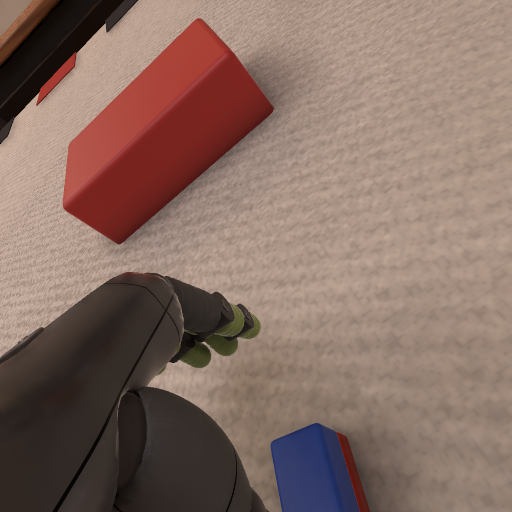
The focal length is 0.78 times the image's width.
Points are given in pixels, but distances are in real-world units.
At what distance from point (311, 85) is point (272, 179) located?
118mm

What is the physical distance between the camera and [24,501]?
6.3 centimetres

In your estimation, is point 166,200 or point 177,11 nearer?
point 166,200

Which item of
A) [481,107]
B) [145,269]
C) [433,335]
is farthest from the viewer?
[145,269]

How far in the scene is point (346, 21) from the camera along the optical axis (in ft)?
1.413

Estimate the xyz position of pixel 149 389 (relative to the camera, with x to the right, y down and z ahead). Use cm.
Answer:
(-2.6, 3.3, 9.9)

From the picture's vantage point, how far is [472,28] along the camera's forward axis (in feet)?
1.031

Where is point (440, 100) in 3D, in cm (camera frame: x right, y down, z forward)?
(13.6, -11.4, 29.6)

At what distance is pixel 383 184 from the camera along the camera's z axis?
28.7 cm

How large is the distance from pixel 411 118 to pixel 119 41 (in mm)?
991

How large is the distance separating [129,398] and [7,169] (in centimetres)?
117.3

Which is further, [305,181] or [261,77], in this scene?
[261,77]

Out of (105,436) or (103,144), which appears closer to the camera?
(105,436)

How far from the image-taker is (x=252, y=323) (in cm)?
20.6

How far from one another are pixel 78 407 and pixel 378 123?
30.9cm

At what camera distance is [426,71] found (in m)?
0.320

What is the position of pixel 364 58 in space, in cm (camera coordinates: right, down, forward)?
(10.2, -18.6, 37.8)

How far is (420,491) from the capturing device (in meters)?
0.183

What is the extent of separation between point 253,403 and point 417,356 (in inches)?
4.19

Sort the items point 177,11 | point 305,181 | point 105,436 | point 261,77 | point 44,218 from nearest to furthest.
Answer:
point 105,436
point 305,181
point 261,77
point 44,218
point 177,11

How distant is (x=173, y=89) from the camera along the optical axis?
40.5 centimetres

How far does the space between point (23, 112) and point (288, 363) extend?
1484 mm

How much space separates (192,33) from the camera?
0.461 meters
